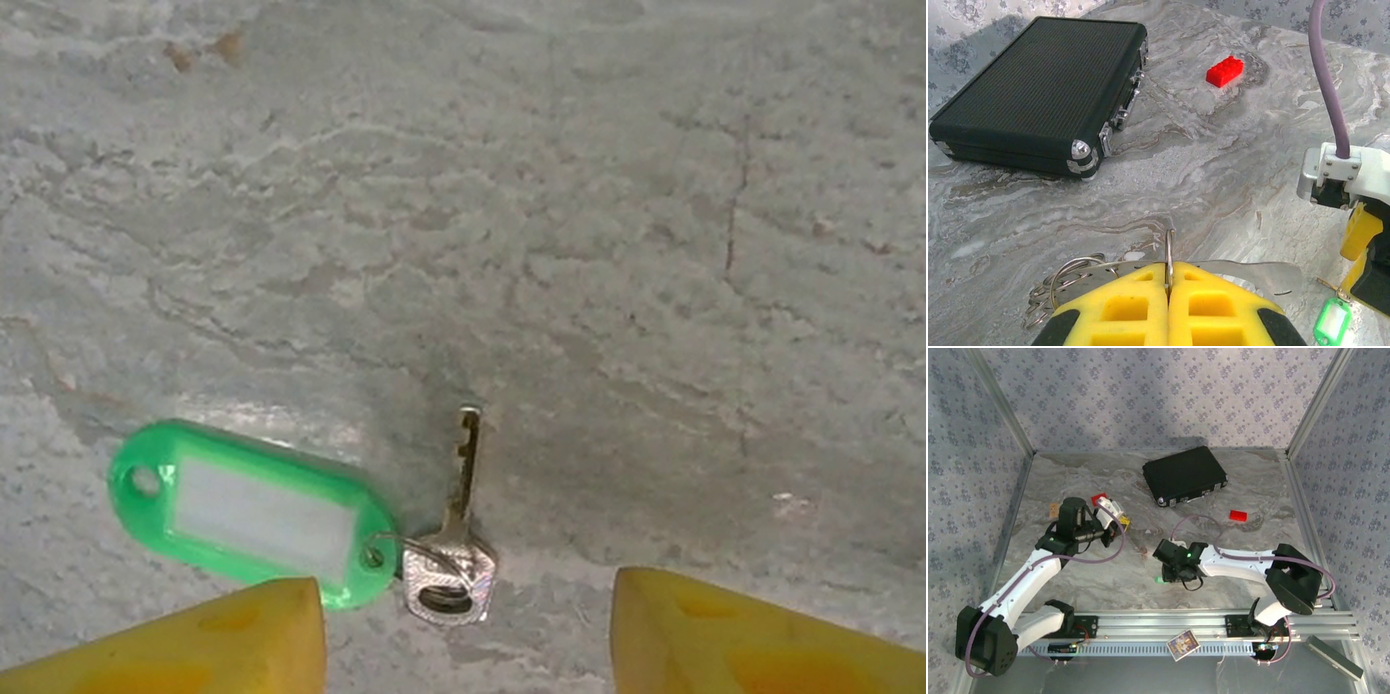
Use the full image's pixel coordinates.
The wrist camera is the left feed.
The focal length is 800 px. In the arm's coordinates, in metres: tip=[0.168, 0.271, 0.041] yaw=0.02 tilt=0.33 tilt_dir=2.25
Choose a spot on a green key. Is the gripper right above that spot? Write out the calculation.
Green key: at (252, 513)
Going straight down, the gripper lands at: (505, 512)
Error right in the image ~ -0.039 m
Error up in the image ~ -0.001 m
Image right, in the arm's axes = (cos(yaw), sin(yaw)) = (cos(0.02), sin(0.02)) = (1.000, 0.020)
Image up, in the arm's axes = (-sin(yaw), cos(yaw)) = (-0.020, 1.000)
Move = error right * image right + error up * image up = -0.039 * (1.000, 0.020) + (-0.001) * (-0.020, 1.000) = (-0.039, -0.002) m
Target = tip + move = (0.168, 0.271) + (-0.039, -0.002) = (0.129, 0.269) m
Distance to move = sqrt((-0.039)**2 + (-0.002)**2) = 0.039 m
Lined up (within 0.02 m)? 0.039 >= 0.02, so no
